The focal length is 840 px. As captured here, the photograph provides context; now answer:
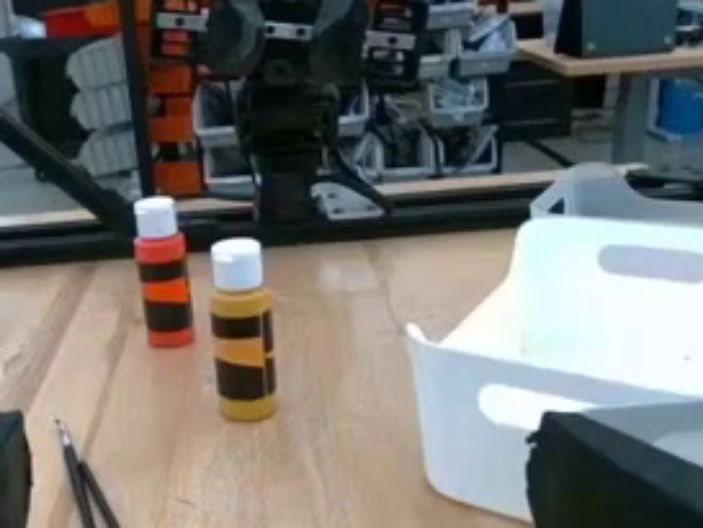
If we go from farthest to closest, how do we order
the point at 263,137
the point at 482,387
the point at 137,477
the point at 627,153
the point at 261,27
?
the point at 627,153, the point at 263,137, the point at 261,27, the point at 137,477, the point at 482,387

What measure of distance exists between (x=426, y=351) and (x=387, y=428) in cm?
11.8

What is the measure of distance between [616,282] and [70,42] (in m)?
3.112

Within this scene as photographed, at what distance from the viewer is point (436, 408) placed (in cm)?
37.7

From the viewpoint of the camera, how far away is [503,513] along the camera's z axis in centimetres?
39.3

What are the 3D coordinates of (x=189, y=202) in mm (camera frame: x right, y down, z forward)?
(-172, -65, 864)

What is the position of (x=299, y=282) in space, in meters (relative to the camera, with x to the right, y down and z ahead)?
(-0.045, 0.015, 0.686)

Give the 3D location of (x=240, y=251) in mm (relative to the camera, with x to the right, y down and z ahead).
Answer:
(-62, -7, 457)

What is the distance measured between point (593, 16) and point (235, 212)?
73.59 inches

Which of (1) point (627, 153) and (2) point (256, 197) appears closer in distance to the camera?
(2) point (256, 197)

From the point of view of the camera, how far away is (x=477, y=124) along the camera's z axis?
2653 mm

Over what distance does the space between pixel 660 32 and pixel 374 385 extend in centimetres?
220.3

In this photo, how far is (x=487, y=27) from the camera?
248.4 cm

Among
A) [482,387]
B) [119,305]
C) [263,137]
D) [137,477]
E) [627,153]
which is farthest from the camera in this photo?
[627,153]

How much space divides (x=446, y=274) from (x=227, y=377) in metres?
0.268

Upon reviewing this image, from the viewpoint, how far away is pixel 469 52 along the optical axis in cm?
249.5

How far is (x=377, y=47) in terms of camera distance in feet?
1.911

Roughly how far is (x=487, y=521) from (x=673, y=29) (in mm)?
2333

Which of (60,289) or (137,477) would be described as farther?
(60,289)

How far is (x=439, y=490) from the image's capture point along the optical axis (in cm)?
40.1

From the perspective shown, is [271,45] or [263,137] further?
[263,137]

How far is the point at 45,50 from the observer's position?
3188mm

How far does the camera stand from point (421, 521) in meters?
0.393
